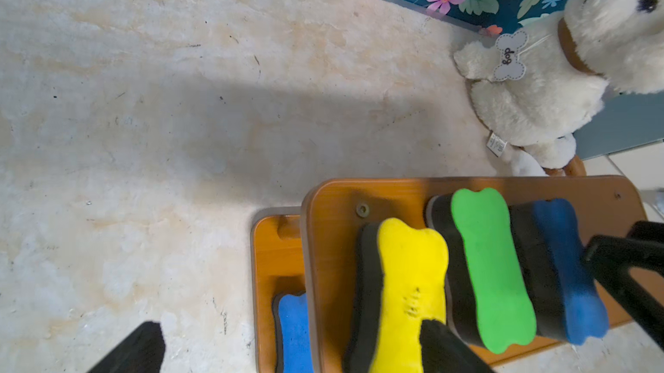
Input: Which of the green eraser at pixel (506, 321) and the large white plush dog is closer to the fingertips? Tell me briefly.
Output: The green eraser is the closer one.
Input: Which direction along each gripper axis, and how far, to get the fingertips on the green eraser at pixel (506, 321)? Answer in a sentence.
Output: Move the gripper 100 mm right, 33 mm down and 30 mm forward.
